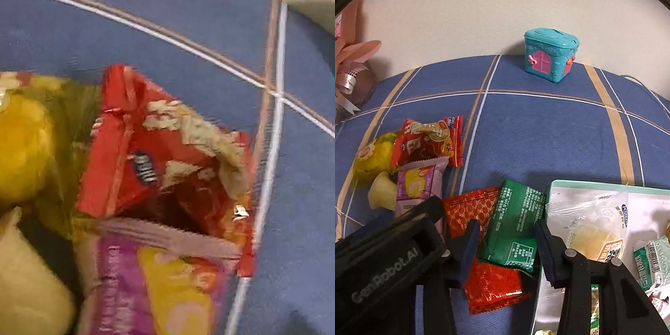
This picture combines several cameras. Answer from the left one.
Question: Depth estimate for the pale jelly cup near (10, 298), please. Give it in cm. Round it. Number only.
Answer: 10

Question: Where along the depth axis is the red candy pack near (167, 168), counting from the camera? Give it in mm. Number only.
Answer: 129

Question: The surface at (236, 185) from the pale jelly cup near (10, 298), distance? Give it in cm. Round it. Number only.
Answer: 9

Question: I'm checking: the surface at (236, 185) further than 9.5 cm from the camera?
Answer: yes

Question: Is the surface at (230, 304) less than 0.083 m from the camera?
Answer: no

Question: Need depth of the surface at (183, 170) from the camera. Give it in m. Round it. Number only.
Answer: 0.13

